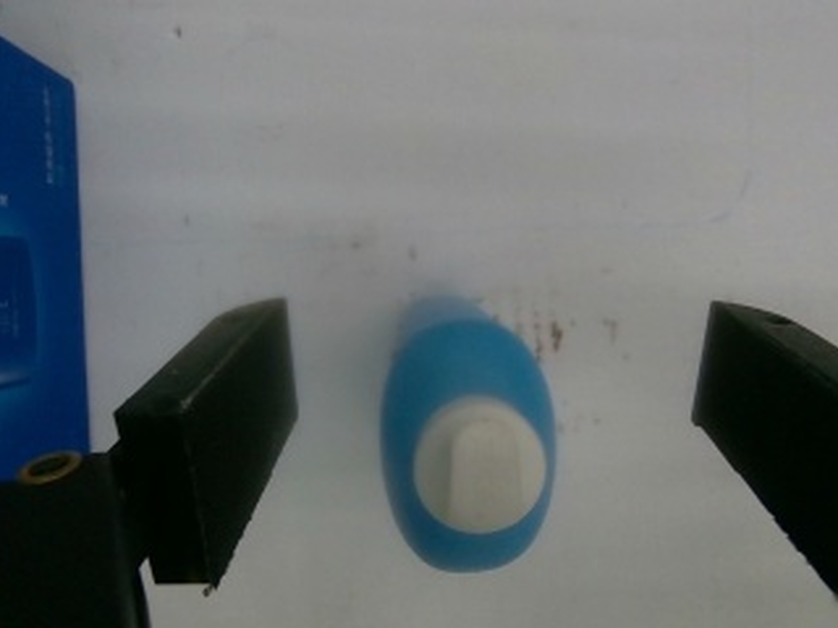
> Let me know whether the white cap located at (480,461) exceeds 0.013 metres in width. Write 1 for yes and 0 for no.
1
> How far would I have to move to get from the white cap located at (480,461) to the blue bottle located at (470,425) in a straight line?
About 0.009 metres apart.
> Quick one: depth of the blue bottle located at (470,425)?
Around 0.132 metres.
